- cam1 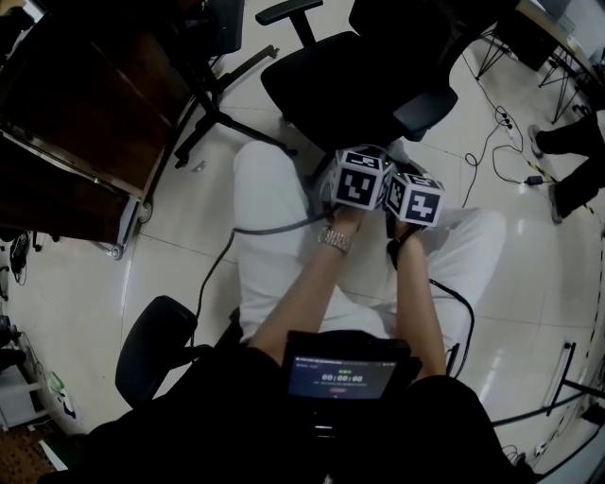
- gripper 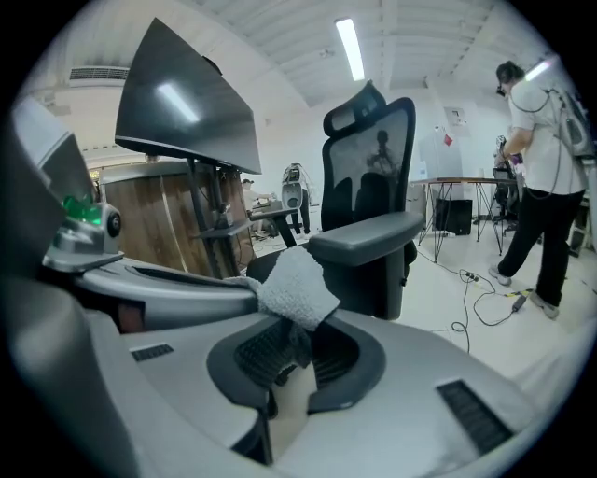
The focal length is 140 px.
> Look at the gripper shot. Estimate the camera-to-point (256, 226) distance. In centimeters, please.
307.3 centimeters
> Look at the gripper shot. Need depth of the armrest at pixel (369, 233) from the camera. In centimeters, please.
15.4 centimeters
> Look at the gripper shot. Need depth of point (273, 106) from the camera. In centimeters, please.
268.9 centimeters
